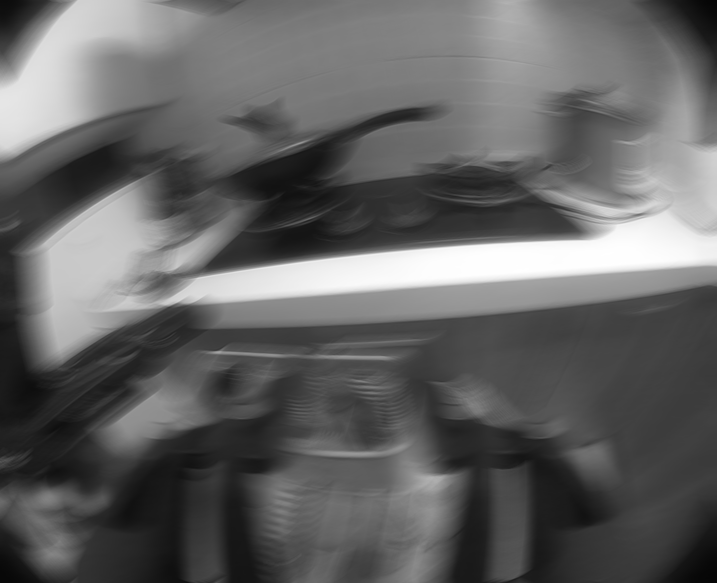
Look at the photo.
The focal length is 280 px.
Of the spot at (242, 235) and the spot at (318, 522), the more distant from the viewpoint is the spot at (242, 235).
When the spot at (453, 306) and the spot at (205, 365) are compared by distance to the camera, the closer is the spot at (205, 365).
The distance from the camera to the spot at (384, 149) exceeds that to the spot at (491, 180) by 284 mm.
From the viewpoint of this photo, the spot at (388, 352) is 392 mm away.
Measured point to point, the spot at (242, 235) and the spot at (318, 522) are 558 mm apart.
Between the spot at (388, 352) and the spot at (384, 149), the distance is 626 mm.
